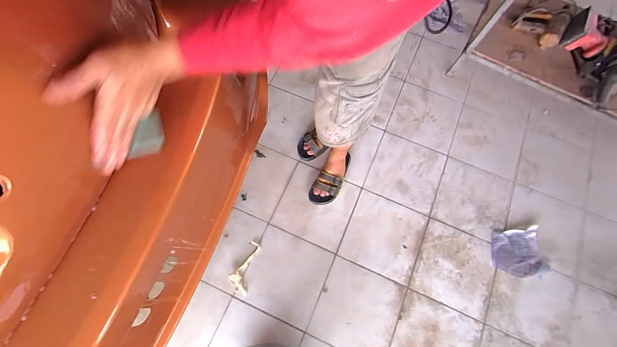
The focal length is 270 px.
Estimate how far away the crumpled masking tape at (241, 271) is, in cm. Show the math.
Edges: (254, 240), (237, 292)
Real span ≈ 21.2 cm
Span in pixels = √((254 - 237)² + (292 - 240)²) = 55 px
Distance from the camera = focal length × real span / span in pixels = 270 × 21.2 / 55 = 104.1 cm
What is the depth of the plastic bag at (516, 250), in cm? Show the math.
Edges: (493, 265), (548, 265)
Real span ≈ 22.0 cm
Span in pixels = 548 - 493 = 55 px
Distance from the camera = focal length × real span / span in pixels = 270 × 22.0 / 55 = 108.0 cm
